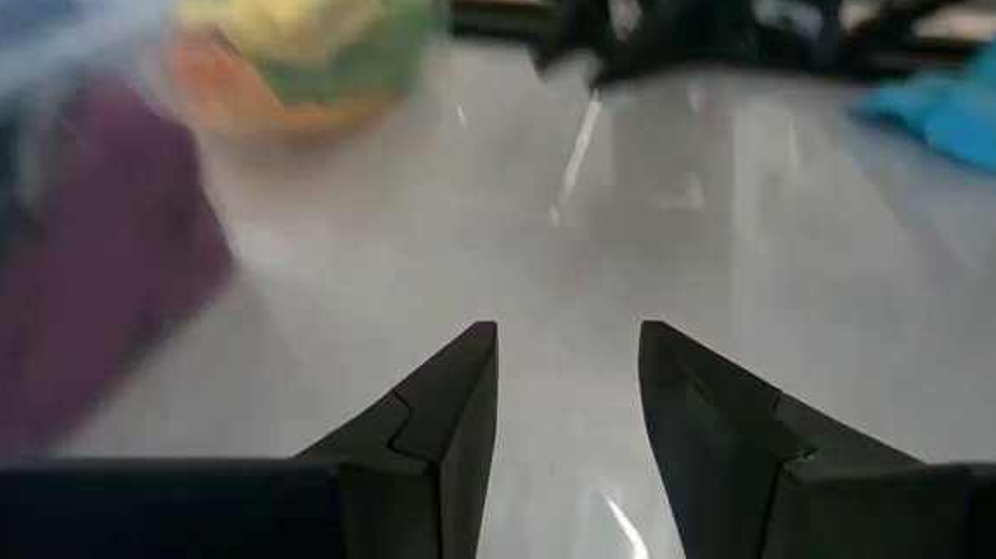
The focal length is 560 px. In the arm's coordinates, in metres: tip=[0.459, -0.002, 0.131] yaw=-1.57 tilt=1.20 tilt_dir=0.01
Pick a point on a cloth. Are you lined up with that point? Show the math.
Cloth: pixel (991, 116)
Going straight down, the gripper lands: below the image
Offset right in the image ≈ 0.303 m
Offset up in the image ≈ 0.272 m
Image right, in the arm's axes = (cos(yaw), sin(yaw)) = (cos(-1.57), sin(-1.57)) = (0.001, -1.000)
Image up, in the arm's axes = (-sin(yaw), cos(yaw)) = (1.000, 0.001)
Move = offset right · image right + offset up · image up = 0.303 · (0.001, -1.000) + 0.272 · (1.000, 0.001) = (0.272, -0.303) m
Goal = tip + move = (0.459, -0.002) + (0.272, -0.303) = (0.731, -0.305) m
Length of the move = √(0.272² + (-0.303)²) = 0.407 m
Lined up (within 0.02 m)? 0.407 ≥ 0.02, so no
